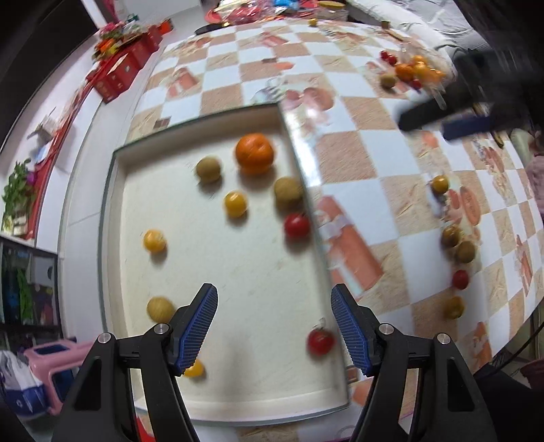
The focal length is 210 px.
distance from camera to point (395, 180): 0.197 m
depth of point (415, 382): 0.138 m
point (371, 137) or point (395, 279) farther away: point (371, 137)
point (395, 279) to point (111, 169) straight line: 0.332 m
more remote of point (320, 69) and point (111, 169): point (320, 69)
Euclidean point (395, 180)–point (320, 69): 0.219 m
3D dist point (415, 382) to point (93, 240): 1.353 m
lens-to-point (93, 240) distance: 0.843 m
